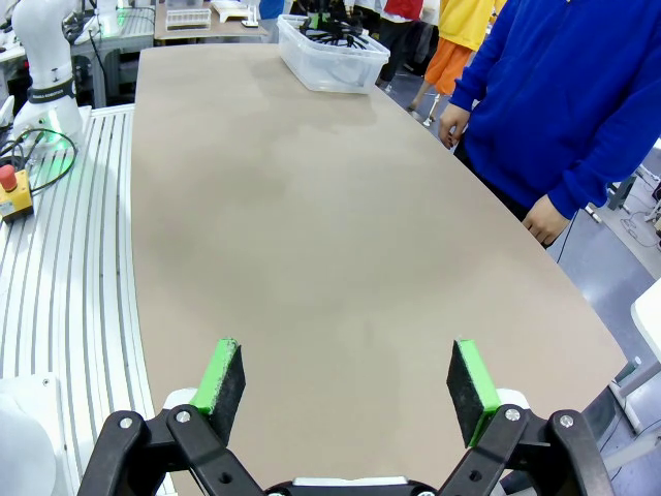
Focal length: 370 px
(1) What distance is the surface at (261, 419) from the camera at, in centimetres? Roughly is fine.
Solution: About 30 centimetres.
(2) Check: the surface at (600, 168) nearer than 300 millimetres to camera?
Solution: No.
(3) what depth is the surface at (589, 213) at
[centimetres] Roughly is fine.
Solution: About 264 centimetres.
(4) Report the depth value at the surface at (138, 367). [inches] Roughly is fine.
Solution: About 17 inches.
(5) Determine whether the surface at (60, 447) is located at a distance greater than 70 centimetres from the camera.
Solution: No.
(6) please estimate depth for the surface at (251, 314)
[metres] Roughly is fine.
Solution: About 0.37 metres.
